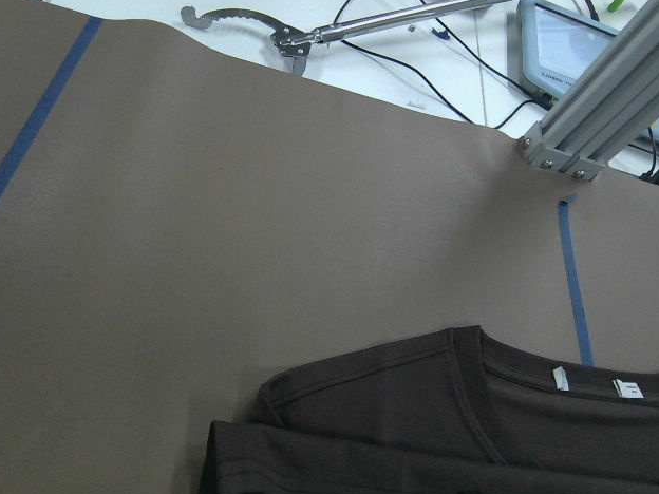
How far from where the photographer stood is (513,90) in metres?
0.671

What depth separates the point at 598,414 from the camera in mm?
325

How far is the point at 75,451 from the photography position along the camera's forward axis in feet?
0.763

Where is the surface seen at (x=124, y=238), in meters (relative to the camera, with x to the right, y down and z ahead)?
(-0.123, -0.005, 0.294)

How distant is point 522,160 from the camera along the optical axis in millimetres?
431

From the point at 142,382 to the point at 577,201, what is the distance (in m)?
0.374

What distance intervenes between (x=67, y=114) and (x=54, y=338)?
0.158m

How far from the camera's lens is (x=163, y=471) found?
0.239 meters

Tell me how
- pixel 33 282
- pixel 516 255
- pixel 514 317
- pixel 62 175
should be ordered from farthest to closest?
1. pixel 516 255
2. pixel 514 317
3. pixel 62 175
4. pixel 33 282

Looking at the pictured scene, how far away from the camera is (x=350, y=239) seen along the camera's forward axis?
34.1cm

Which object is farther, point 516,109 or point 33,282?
point 516,109

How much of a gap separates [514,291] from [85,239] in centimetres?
29.0

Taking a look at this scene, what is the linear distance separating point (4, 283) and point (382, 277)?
0.222 m

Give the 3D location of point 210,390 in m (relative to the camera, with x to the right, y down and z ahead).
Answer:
(-0.064, 0.077, 0.265)

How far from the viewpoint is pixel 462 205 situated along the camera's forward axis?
15.25 inches

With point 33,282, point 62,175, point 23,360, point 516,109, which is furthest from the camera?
point 516,109

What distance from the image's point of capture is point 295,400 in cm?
27.4

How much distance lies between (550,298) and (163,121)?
30.9cm

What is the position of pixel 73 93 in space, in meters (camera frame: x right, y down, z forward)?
(-0.176, -0.106, 0.337)

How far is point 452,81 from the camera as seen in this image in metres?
0.645

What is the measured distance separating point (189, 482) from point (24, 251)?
6.15 inches

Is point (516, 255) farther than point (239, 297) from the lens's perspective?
Yes

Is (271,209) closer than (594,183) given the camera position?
Yes
